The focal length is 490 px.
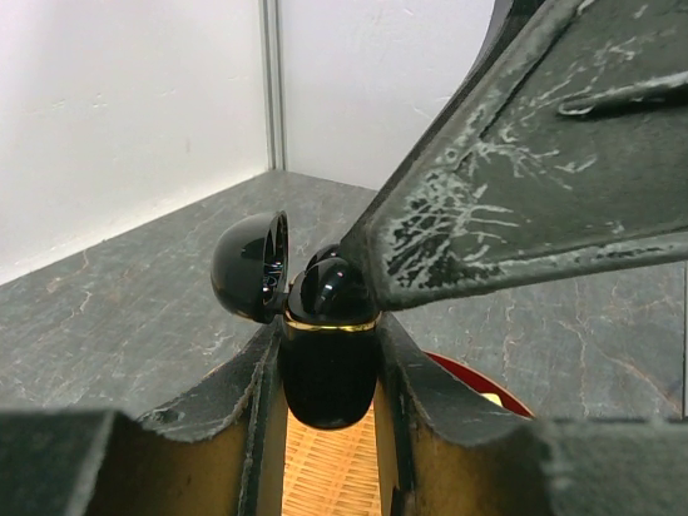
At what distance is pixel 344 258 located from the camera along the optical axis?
0.12 m

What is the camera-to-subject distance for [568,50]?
0.236 ft

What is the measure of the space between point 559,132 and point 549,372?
0.44m

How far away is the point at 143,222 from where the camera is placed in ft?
2.49

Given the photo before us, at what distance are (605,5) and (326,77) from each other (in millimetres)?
870

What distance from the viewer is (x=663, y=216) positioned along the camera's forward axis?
0.07 metres

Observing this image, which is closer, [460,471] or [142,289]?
[460,471]

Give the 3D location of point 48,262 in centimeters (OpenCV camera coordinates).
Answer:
(-39.2, 0.6, 64.3)

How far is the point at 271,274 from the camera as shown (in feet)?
0.36

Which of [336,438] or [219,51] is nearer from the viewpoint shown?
[336,438]

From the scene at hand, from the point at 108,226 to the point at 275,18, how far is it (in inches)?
18.76

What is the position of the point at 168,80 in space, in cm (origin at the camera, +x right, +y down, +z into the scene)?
(-27.1, -27.4, 75.5)

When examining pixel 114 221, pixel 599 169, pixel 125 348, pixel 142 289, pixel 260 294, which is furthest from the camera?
pixel 114 221

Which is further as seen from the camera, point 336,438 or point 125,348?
point 125,348

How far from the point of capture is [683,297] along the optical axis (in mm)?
578

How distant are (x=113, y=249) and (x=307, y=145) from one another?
441 mm

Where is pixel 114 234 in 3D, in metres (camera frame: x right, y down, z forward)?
(-0.337, -0.034, 0.716)

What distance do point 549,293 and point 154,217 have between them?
1.927 feet

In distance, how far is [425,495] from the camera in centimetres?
6.3

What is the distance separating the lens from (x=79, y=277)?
1.978 feet

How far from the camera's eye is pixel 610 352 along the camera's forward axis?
0.49 m

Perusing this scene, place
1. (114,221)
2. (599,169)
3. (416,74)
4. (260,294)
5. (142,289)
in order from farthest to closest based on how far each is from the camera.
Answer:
(416,74) > (114,221) > (142,289) > (260,294) > (599,169)

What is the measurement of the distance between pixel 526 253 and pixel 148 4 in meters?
0.78
